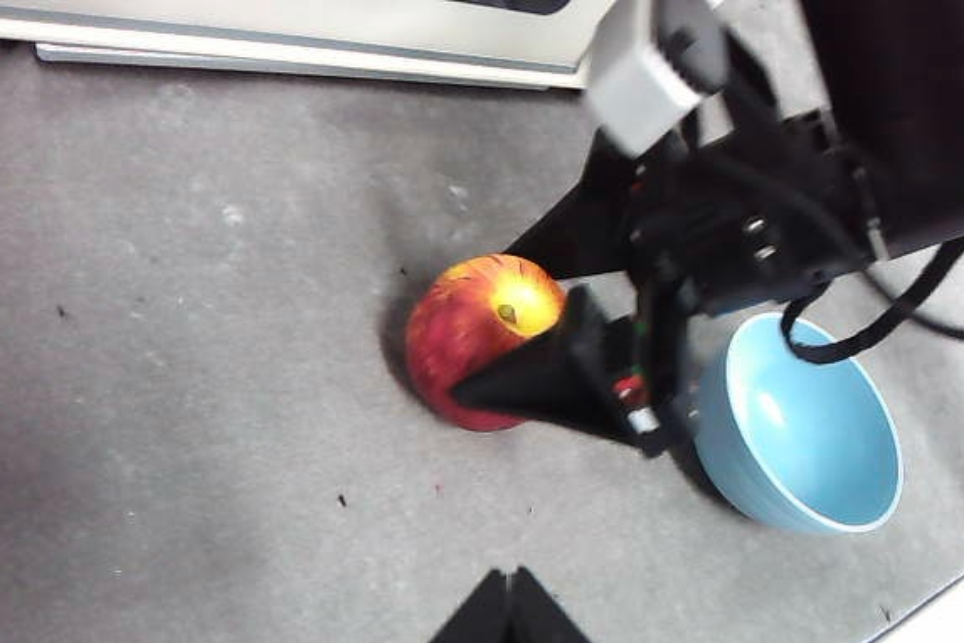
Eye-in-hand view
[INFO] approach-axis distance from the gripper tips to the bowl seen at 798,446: 31.1 centimetres
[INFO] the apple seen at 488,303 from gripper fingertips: 20.2 centimetres
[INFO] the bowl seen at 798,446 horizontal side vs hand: right
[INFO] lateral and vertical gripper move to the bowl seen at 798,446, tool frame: right: 16.9 centimetres, then down: 11.1 centimetres
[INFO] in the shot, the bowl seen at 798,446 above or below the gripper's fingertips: above
